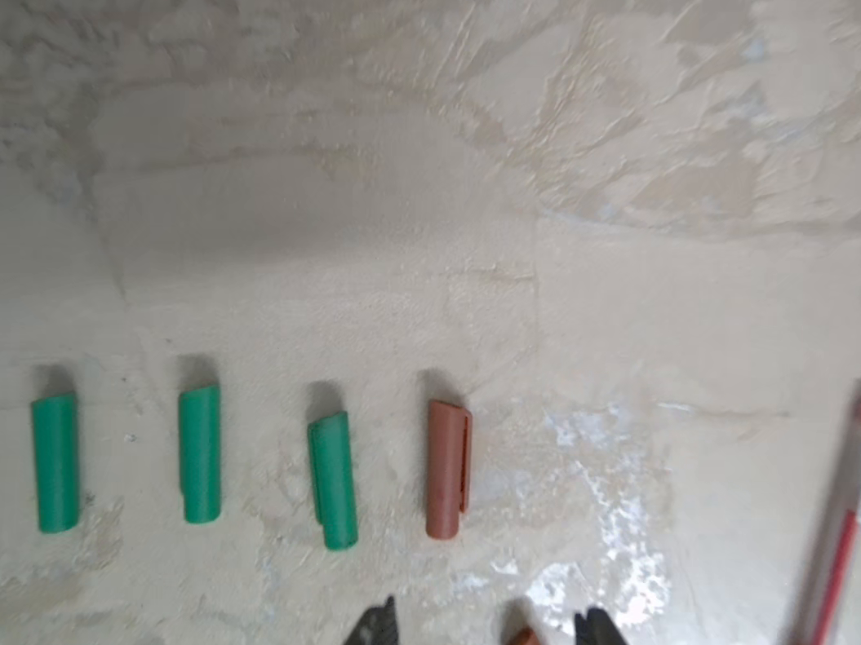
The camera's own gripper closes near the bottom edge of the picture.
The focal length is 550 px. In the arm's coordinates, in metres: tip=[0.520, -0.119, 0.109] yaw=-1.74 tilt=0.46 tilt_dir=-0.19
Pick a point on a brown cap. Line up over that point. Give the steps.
Brown cap: pixel (447, 417)
Going straight down, the gripper lands at: (488, 488)
Offset right in the picture ≈ -0.013 m
Offset up in the picture ≈ 0.023 m
Picture right, in the arm's axes = (cos(yaw), sin(yaw)) = (cos(-1.74), sin(-1.74)) = (-0.168, -0.986)
Picture up, in the arm's axes = (-sin(yaw), cos(yaw)) = (0.986, -0.168)
Move = offset right × picture right + offset up × picture up = -0.013 × (-0.168, -0.986) + 0.023 × (0.986, -0.168) = (0.025, 0.009) m
Target = tip + move = (0.520, -0.119) + (0.025, 0.009) = (0.545, -0.110) m
Distance to move = √(0.025² + 0.009²) = 0.027 m
Lined up already (within 0.02 m)? 0.027 ≥ 0.02, so no
